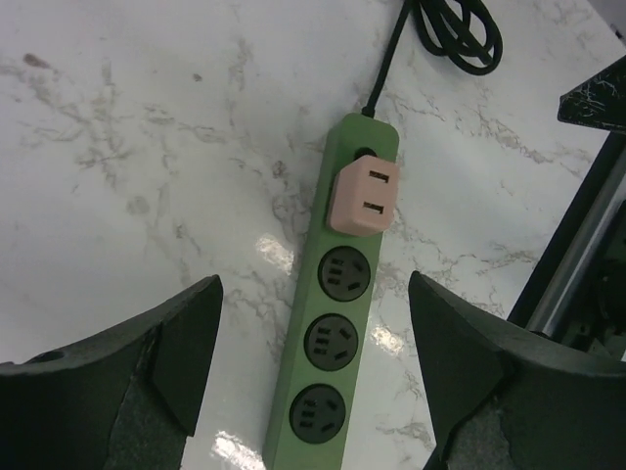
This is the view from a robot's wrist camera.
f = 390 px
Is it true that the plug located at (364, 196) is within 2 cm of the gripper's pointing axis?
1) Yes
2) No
2)
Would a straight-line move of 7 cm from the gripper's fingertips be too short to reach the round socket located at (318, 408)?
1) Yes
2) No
1)
